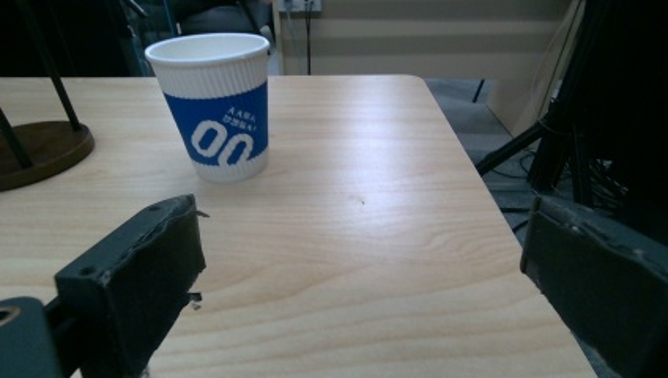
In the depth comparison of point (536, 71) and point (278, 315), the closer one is point (278, 315).
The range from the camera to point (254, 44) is 0.250 m.
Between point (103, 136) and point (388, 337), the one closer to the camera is point (388, 337).
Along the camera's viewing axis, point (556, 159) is 1.224 m out.
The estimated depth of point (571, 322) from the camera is 0.076 m.
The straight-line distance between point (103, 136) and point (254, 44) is 0.185 m.
